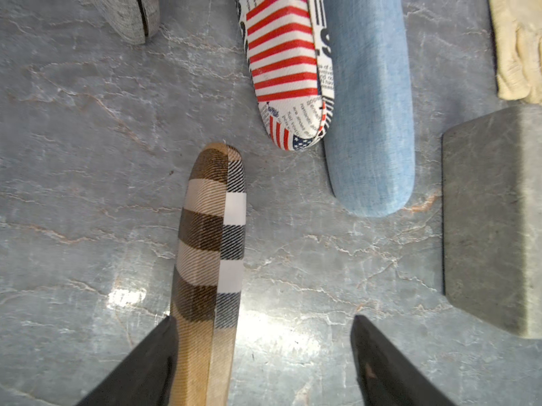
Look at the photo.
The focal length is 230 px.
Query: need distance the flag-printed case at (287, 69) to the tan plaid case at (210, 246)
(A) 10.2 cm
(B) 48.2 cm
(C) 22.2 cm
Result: A
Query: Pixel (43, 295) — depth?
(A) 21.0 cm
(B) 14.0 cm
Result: B
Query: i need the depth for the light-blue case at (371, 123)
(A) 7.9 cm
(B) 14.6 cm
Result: B
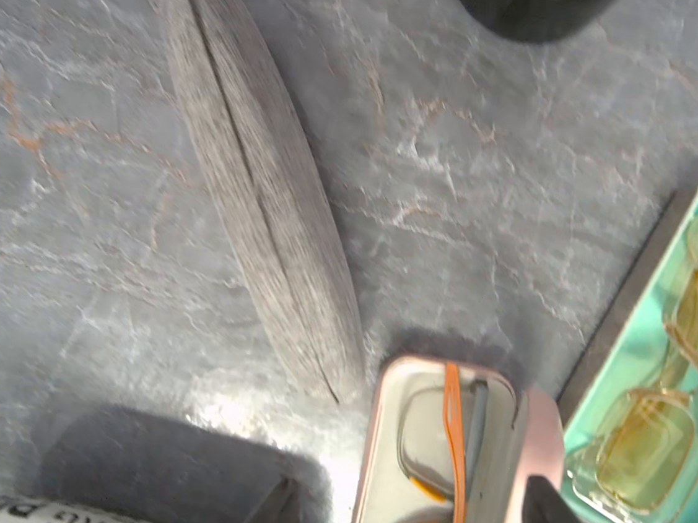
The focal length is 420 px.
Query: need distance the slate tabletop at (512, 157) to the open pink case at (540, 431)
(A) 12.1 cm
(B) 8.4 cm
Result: A
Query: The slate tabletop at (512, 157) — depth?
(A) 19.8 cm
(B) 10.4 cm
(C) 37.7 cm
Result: A
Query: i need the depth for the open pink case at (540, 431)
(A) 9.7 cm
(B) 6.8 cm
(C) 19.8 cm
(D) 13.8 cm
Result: D
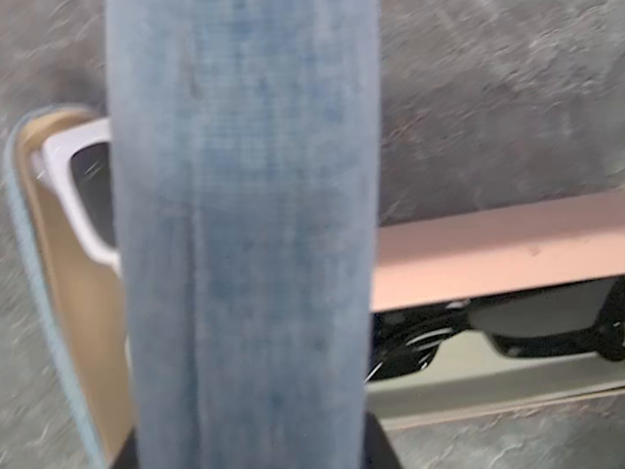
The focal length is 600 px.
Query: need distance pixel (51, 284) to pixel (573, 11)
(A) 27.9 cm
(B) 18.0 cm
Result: A
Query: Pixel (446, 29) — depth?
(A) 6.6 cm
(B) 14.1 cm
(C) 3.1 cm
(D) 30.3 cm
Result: D
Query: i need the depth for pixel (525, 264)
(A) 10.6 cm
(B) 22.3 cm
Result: B
